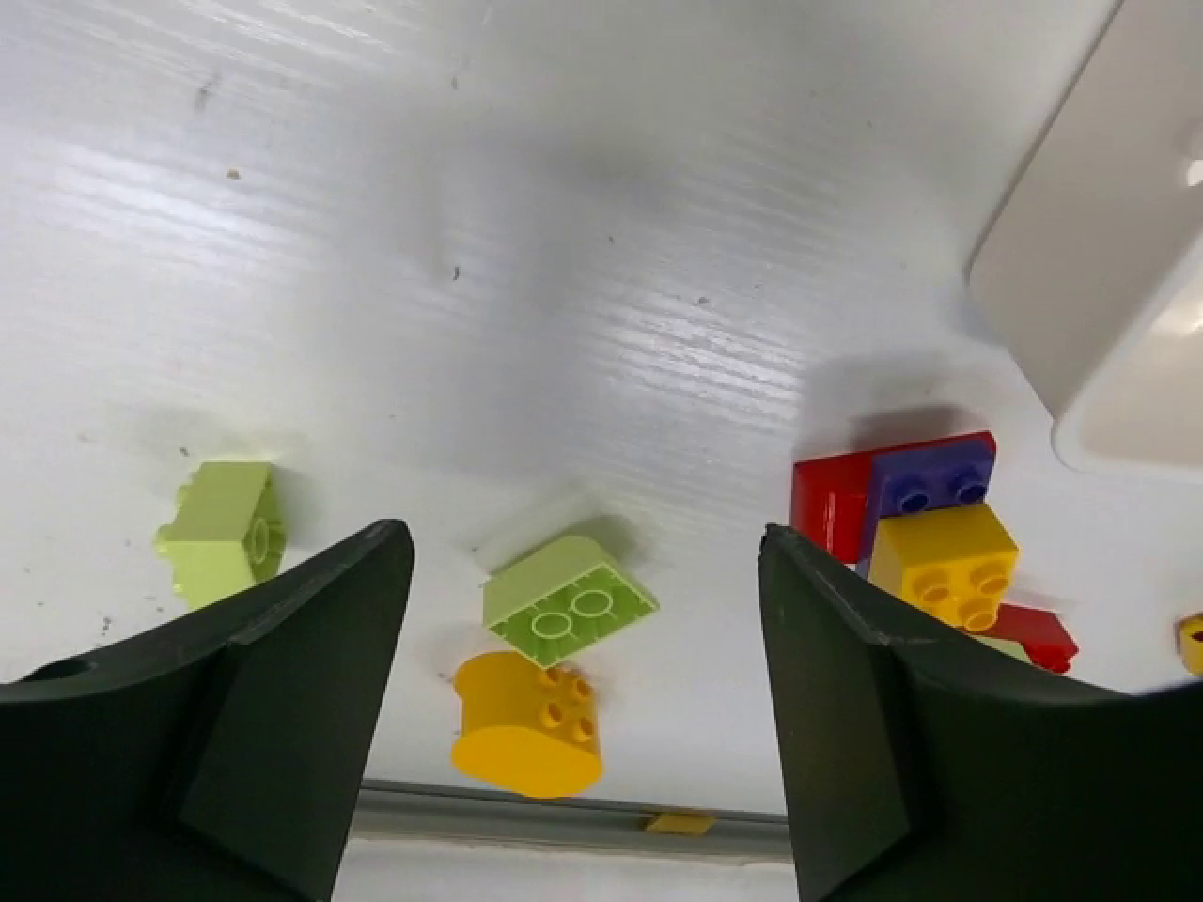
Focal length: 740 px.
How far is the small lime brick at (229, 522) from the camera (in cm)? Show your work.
Real span ≈ 3.5 cm
Edges: (157, 553), (280, 501)
Span in pixels = sqrt((280 - 157)^2 + (553 - 501)^2) = 134 px
Depth = focal length * real span / span in pixels = 740 * 3.5 / 134 = 19.3 cm
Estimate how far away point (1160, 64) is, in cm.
14.1
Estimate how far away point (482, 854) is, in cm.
37.5
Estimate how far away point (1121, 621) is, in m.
0.31
